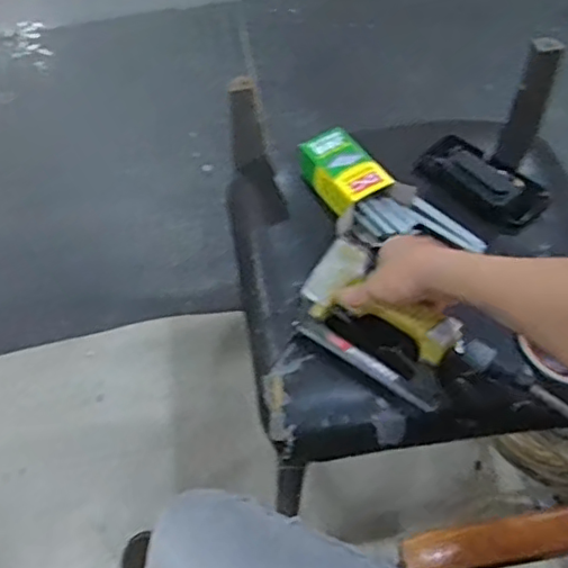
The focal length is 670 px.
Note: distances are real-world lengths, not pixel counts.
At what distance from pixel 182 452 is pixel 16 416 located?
313 mm

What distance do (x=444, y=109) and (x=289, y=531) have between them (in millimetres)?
1535

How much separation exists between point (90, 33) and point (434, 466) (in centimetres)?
160.7

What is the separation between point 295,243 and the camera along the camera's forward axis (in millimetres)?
860

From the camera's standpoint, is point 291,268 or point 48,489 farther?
point 48,489

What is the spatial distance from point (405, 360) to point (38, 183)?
4.105 feet

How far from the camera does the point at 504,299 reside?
0.536m

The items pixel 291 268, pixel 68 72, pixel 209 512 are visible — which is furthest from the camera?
pixel 68 72

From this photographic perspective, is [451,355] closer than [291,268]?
Yes

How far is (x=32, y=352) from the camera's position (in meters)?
1.264

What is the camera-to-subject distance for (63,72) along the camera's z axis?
1.869m

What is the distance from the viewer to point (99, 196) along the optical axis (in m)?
1.637

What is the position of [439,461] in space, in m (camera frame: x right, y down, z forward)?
(0.256, 0.293, 1.130)

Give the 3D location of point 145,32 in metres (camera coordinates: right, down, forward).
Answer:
(-0.400, -0.729, 1.880)

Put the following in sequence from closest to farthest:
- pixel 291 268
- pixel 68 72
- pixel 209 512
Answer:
pixel 209 512 < pixel 291 268 < pixel 68 72

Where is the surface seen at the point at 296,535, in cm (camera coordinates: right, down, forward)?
(1.0, 21.4, 57.8)

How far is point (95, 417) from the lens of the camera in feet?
3.969

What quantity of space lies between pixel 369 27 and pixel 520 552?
1.700 metres

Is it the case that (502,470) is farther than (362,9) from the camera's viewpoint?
No

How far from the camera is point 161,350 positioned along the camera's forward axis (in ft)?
4.128

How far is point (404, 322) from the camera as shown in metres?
0.733

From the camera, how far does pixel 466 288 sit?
575 mm

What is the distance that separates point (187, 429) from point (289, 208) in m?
0.520
